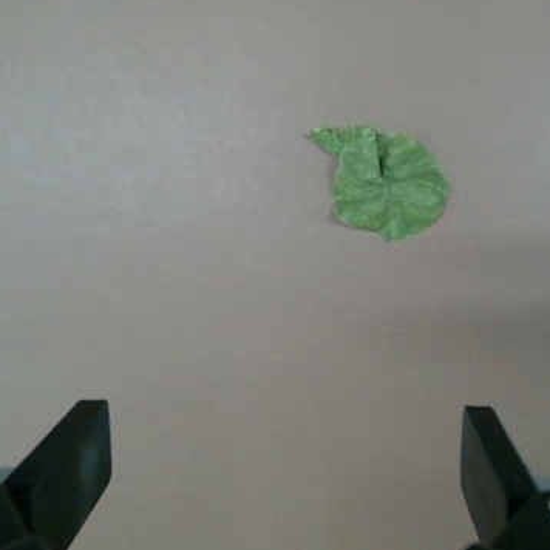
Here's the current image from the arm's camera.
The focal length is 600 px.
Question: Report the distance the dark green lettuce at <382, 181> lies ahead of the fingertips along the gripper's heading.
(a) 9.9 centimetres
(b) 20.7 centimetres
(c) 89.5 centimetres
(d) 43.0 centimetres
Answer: (d) 43.0 centimetres

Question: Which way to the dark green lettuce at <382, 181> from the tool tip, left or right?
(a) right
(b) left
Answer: (a) right

